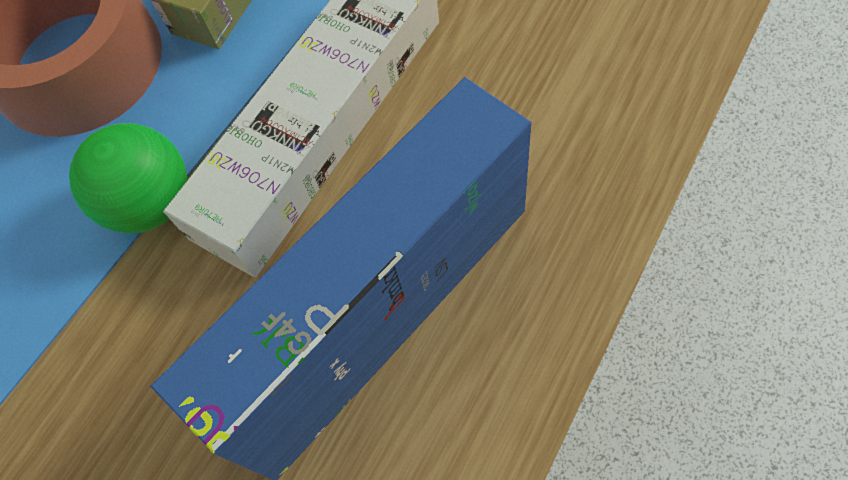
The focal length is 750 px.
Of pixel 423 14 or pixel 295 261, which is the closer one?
pixel 295 261

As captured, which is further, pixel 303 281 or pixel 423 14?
pixel 423 14

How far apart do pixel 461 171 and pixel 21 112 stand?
0.266 m

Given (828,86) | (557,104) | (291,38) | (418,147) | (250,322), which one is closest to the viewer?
(250,322)

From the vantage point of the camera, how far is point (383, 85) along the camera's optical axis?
423 mm

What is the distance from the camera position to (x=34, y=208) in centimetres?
42.1

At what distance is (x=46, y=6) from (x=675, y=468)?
2.668 feet

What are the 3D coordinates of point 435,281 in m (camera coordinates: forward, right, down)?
(0.350, 0.005, 0.019)

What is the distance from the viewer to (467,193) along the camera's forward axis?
31.0 centimetres

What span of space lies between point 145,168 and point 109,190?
0.020 metres

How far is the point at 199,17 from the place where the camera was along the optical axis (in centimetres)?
43.0

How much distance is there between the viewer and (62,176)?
42.8 centimetres

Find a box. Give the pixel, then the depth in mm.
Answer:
(354,285), 293 mm

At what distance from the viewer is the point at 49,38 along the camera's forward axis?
471 millimetres

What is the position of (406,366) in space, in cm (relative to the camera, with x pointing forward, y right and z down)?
(36.7, -0.9, 6.2)

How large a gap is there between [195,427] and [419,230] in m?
0.112

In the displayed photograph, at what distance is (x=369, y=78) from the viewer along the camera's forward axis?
0.403m

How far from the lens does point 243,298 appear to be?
29.5 cm
